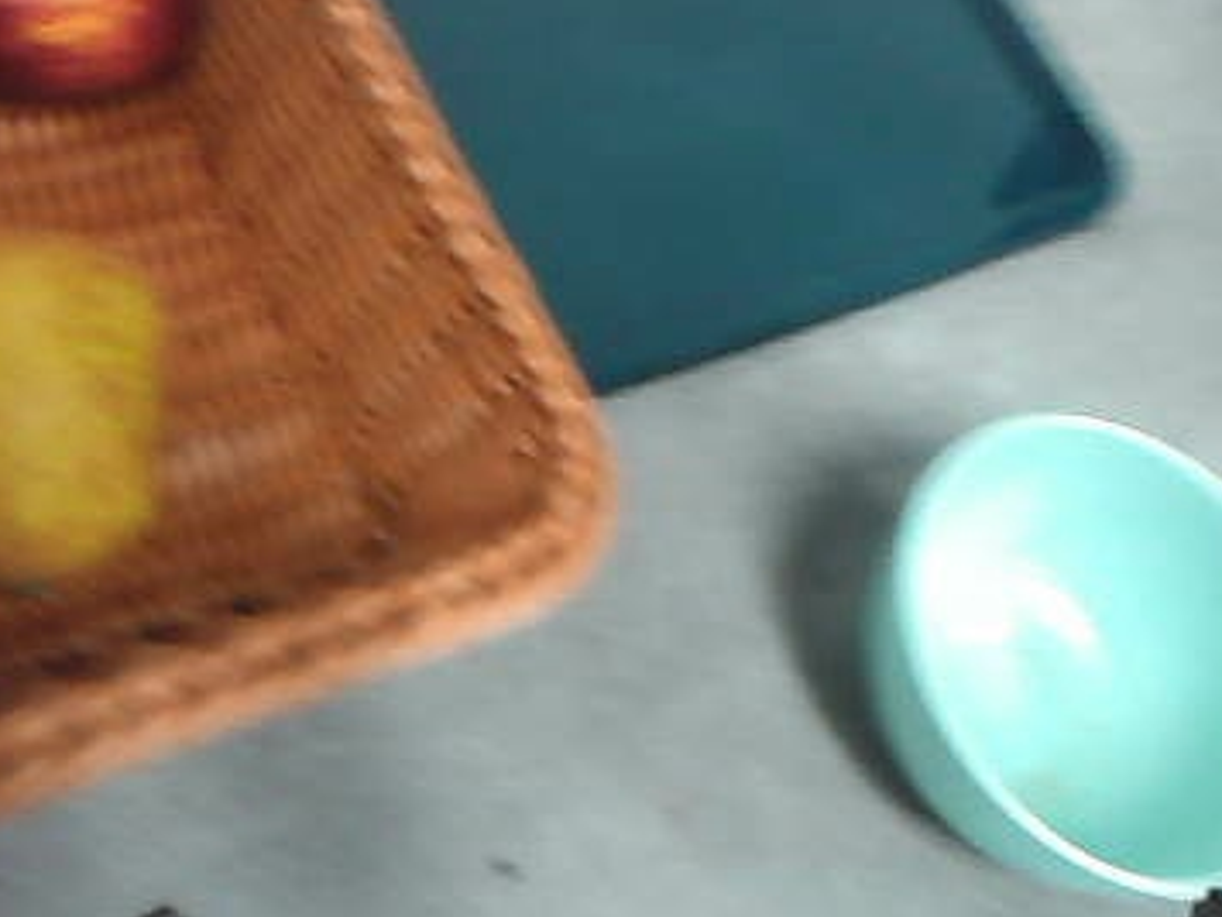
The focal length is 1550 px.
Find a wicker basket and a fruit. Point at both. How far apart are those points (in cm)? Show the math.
Wicker basket: pixel (386, 482), depth ≈ 35.4 cm
Fruit: pixel (22, 386), depth ≈ 28.4 cm
Gap across the image ≈ 5.3 cm
Depth gap = 35.4 − 28.4 = 7.0 cm
Straight-line distance = √(gap across the image² + depth gap²) = √(5.3² + 7.0²) = 8.8 cm
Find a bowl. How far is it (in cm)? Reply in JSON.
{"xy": [1110, 695], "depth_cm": 42.8}
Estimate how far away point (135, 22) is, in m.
0.33
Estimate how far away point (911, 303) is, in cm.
46.4
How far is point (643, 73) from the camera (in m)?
0.46
